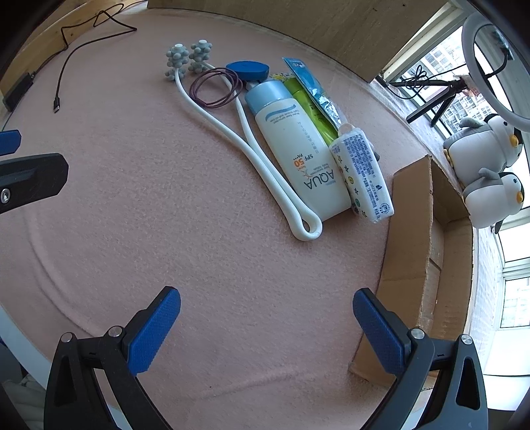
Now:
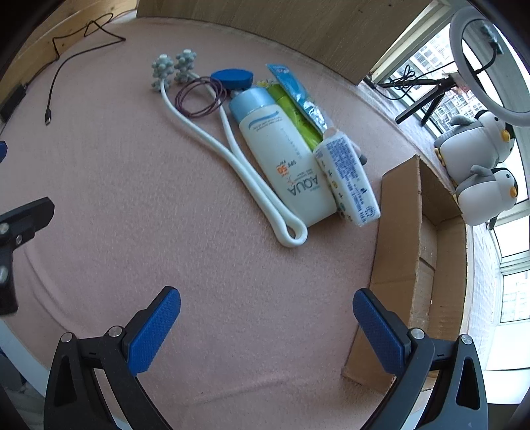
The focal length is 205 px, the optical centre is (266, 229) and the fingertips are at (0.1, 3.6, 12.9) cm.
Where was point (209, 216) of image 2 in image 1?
[224, 207]
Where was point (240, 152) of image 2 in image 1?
[257, 144]
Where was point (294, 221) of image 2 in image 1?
[310, 214]
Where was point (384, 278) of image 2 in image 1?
[393, 275]
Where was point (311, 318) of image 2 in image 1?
[322, 312]
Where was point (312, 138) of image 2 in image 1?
[327, 133]
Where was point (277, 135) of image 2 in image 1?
[294, 128]
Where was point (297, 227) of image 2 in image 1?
[312, 221]
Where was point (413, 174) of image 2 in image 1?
[425, 174]
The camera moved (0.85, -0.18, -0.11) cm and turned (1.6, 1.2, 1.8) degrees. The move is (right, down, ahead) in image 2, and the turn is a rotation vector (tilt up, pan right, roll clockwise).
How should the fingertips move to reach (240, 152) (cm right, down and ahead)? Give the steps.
In image 1: (257, 144)
Lens distortion: small
Without the rotation = (257, 144) rotated by (-1.6, -1.2, -1.8) degrees = (250, 151)
Shift in x = 250 - 240 = 10 px
Pixels from centre = 250 - 266 = -16 px
Depth = (focal length * move right - pixels from centre * move ahead) / shift = (205 * 0.85 - (-16) * (-0.11)) / 10 = (174.25 - 1.76) / 10 = 172.49 / 10 = 17.2 cm
Right of the camera ≈ -2.2 cm
Down from the camera ≈ -6.9 cm
Offset = (right, down, depth) - fingertips = (-2.2, -6.9, 17.2) - (0.1, 3.6, 12.9) = (-2.3, -10.5, 4.3) cm
If I closed now, would that point be between the fingertips? no
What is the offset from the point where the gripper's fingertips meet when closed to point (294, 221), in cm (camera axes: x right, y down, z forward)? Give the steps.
In image 1: (310, 214)
Lens distortion: small
Without the rotation = (310, 214) rotated by (-1.6, -1.2, -1.8) degrees = (305, 218)
Shift in x = 305 - 294 = 11 px
Pixels from centre = 305 - 266 = 39 px
Depth = (focal length * move right - pixels from centre * move ahead) / shift = (205 * 0.85 - 39 * (-0.11)) / 11 = (174.25 - (-4.29)) / 11 = 178.54 / 11 = 16.2 cm
Right of the camera = (x - centre x) * depth / focal length = (294 - 266) * 16.2 / 205 = 2.2 cm
Down from the camera = (y - centre y) * depth / focal length = (221 - 229) * 16.2 / 205 = -0.6 cm
Offset = (right, down, depth) - fingertips = (2.2, -0.6, 16.2) - (0.1, 3.6, 12.9) = (2.1, -4.2, 3.3) cm
If I closed now, would that point be between the fingertips? no
